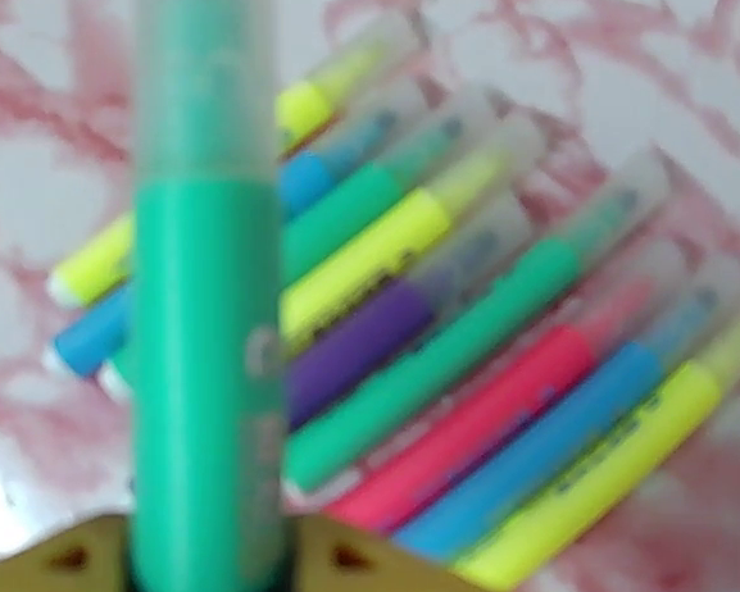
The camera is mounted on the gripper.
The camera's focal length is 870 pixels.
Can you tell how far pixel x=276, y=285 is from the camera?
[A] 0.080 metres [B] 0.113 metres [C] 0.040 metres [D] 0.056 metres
A
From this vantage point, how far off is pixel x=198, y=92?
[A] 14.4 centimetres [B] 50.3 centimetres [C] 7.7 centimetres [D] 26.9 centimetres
C
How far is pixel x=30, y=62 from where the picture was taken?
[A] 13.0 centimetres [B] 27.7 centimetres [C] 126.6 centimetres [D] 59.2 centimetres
B
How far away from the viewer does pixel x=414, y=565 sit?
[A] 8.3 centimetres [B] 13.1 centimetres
A
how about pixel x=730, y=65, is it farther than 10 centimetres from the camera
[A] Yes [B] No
A
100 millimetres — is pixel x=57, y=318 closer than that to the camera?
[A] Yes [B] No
B
